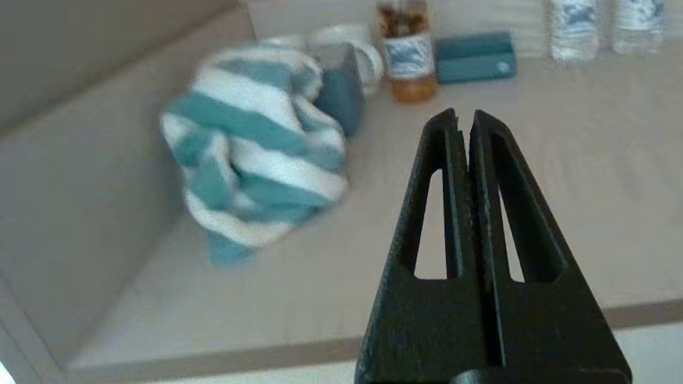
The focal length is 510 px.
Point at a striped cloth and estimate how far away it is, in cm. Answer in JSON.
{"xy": [256, 143], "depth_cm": 45.8}
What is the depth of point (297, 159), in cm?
44.4
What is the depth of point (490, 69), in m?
0.70
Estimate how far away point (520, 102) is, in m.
0.62
